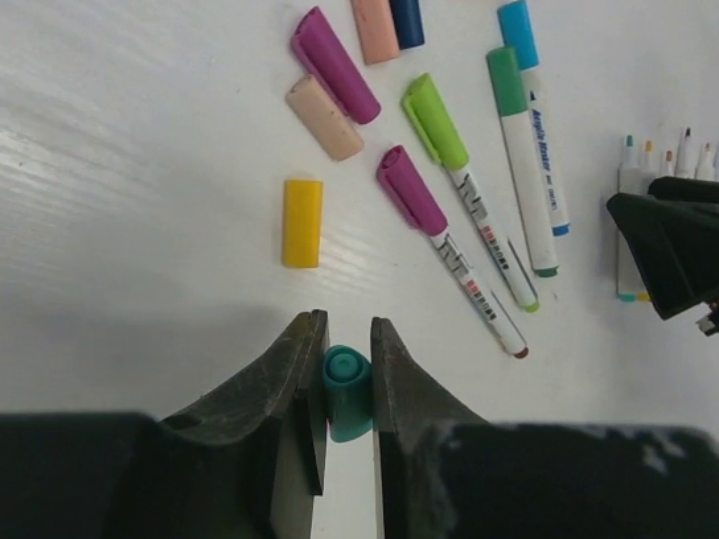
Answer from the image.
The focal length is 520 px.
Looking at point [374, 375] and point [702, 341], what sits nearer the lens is point [374, 375].
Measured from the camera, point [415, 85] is 20.5cm away.
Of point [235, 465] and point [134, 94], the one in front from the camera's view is point [235, 465].
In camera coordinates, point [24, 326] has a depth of 13.5cm.
